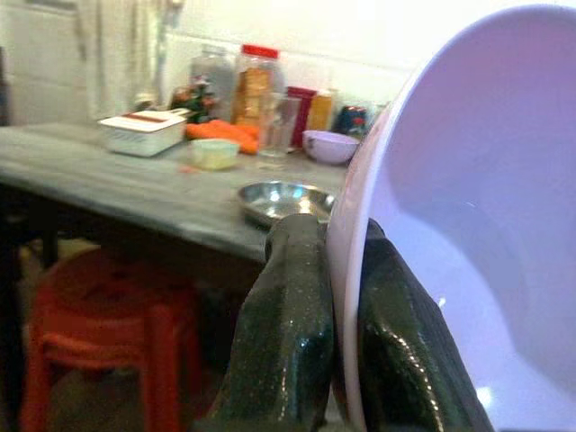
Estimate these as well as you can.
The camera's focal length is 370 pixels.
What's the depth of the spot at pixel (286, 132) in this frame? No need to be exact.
72 cm

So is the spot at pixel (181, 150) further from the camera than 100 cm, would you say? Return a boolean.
False

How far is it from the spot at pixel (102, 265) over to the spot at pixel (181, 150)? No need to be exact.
32 cm

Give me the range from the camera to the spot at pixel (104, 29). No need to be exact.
107 cm

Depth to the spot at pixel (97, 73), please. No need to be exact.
112 cm

